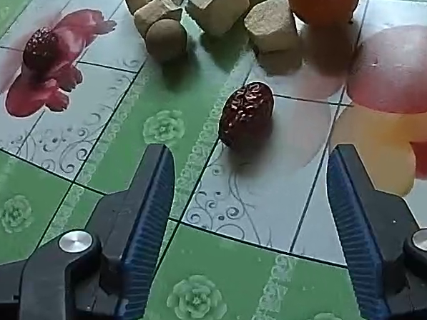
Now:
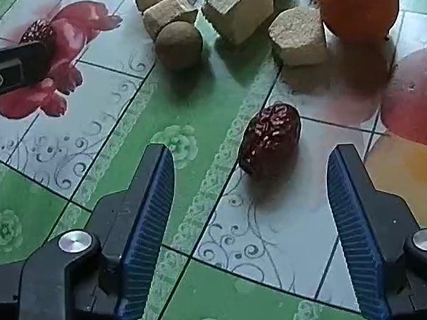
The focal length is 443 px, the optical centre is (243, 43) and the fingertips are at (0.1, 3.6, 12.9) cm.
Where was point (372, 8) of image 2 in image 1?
out of view
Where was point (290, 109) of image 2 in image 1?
[263, 87]
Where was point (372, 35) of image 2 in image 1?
[336, 19]
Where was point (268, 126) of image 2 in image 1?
[242, 101]
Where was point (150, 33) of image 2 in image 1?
[141, 32]
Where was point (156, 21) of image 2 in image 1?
[145, 20]
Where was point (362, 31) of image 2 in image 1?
[327, 15]
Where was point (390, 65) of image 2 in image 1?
[355, 45]
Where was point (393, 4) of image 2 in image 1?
out of view
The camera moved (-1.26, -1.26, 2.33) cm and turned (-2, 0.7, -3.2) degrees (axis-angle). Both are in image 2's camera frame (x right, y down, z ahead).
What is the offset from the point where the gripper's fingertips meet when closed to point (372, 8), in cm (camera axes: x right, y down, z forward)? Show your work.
Same point in image 1: out of view, so can't triangulate
Depth ≈ 17.8 cm
Right of the camera ≈ 5.4 cm
Down from the camera ≈ -1.5 cm
Offset = (right, down, depth) − fingertips = (5.4, -1.5, 17.8) − (0.1, 3.6, 12.9) = (5.3, -5.1, 4.9) cm
Between the fingers? no
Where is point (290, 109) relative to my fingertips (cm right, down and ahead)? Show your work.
Same point in image 1: (263, 87)
Lens distortion: small
With the camera's turn undone = (263, 87) rotated by (2, -0.7, 3.2) degrees = (255, 72)
Parallax in y = 72 − 109 = -37 px
Pixels from centre = 72 − 43 = 29 px
Depth = (focal length × move down − pixels from centre × move ahead) ÷ parallax = (443 × (-1.26) − 29 × 2.33) ÷ (-37) = (-558.18 − 67.57) ÷ (-37) = -625.75 ÷ (-37) = 16.9 cm
Right of the camera = (x − centre x) × depth ÷ focal length = (290 − 243) × 16.9 ÷ 443 = 1.8 cm
Down from the camera = (y − centre y) × depth ÷ focal length = (109 − 43) × 16.9 ÷ 443 = 2.5 cm
Offset = (right, down, depth) − fingertips = (1.8, 2.5, 16.9) − (0.1, 3.6, 12.9) = (1.7, -1.1, 4.0) cm
Between the fingers? no
